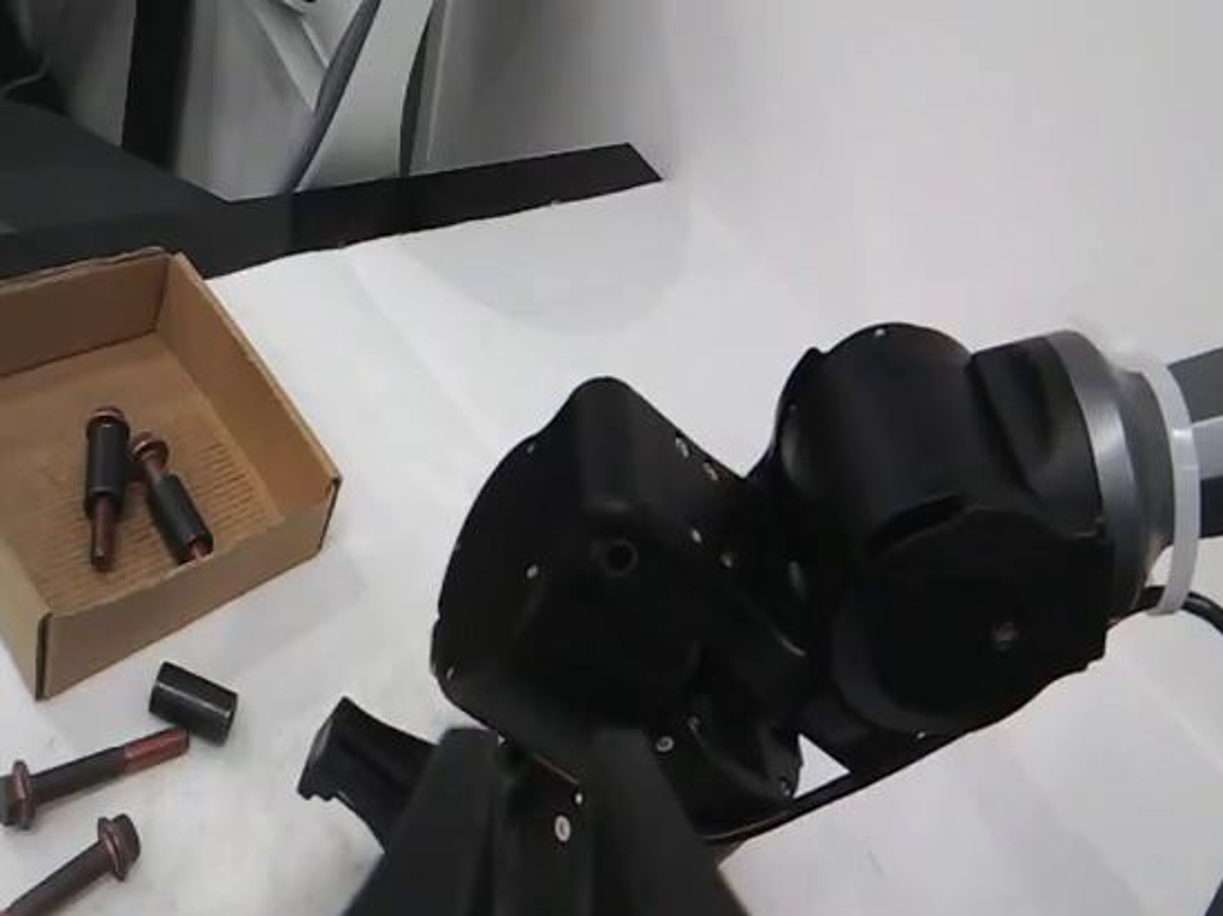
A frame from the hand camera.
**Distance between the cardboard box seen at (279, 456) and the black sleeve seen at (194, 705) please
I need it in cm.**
13.2 centimeters.

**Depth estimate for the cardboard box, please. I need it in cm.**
49.5 centimeters.

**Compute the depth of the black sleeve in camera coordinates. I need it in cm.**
40.3 centimeters.

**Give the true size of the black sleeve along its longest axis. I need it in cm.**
3.1 centimeters.

